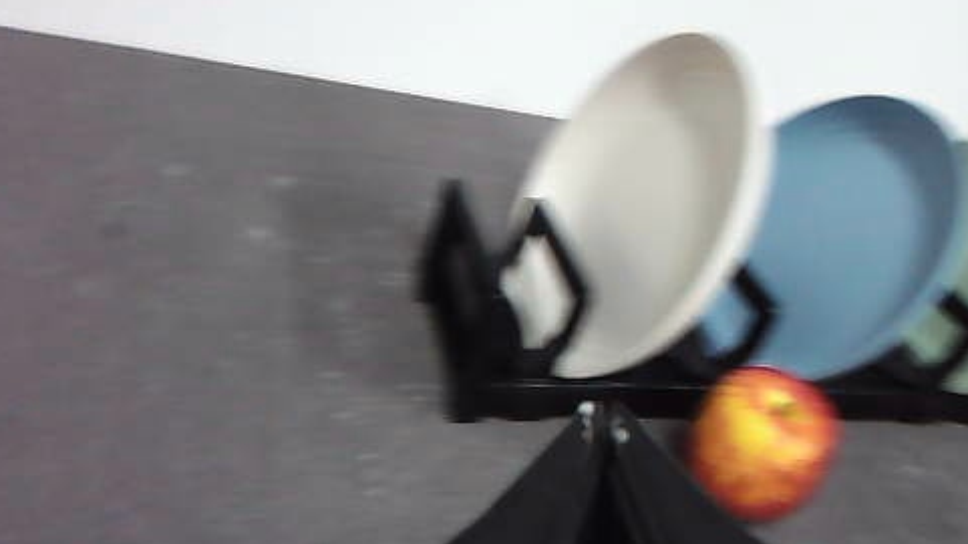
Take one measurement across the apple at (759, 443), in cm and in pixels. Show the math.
Real span ≈ 6.6 cm
Edge pixels: (699, 413), (822, 475)
Span in pixels = sqrt((822 - 699)^2 + (475 - 413)^2) = 138 px
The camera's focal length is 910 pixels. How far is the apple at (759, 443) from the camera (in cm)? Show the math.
Depth = focal length * real span / span in pixels = 910 * 6.6 / 138 = 43.5 cm
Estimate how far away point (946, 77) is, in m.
1.044
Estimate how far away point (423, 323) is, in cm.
53.2
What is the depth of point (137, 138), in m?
0.608
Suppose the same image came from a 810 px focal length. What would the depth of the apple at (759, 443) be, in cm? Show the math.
Depth = focal length * real span / span in pixels = 810 * 6.6 / 138 = 38.7 cm
